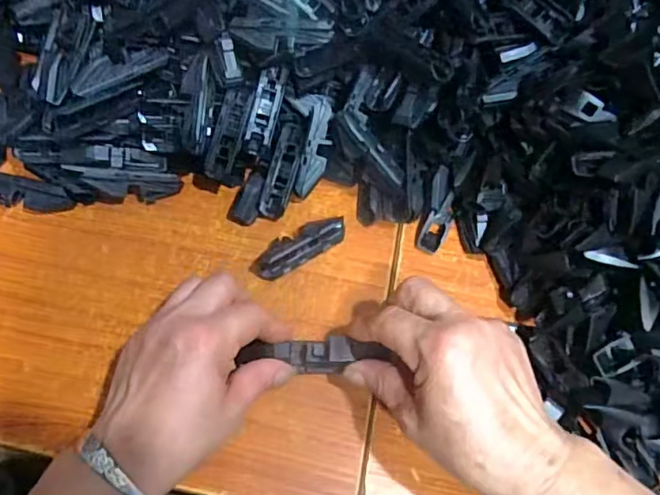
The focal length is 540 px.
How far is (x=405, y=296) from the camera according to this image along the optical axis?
1.071 feet

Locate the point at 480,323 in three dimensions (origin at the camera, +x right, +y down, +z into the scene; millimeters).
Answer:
(79, 41, 292)

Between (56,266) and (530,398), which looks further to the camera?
(56,266)

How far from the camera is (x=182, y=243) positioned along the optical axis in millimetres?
399

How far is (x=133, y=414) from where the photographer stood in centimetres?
27.5

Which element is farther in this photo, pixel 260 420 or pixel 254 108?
pixel 254 108

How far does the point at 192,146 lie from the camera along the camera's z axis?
1.272 ft

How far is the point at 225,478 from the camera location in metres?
0.328

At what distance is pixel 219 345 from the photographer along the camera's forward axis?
0.293 metres

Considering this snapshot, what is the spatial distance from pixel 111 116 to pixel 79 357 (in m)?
0.174

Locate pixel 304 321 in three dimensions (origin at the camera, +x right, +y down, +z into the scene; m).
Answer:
(-0.018, 0.052, 0.379)

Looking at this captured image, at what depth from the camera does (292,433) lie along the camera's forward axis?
34.5cm

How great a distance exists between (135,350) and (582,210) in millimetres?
306

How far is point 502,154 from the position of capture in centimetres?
41.0

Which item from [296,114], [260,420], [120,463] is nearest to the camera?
[120,463]

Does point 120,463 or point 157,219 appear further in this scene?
point 157,219

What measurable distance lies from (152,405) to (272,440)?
9.6 centimetres

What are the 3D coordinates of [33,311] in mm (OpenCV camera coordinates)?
(-208, 45, 367)

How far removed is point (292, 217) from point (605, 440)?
25.8 cm

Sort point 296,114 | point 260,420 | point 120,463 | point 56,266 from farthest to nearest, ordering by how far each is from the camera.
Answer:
1. point 296,114
2. point 56,266
3. point 260,420
4. point 120,463

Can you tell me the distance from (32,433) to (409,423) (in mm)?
235

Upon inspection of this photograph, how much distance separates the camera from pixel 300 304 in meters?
0.385

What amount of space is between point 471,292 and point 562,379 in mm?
83
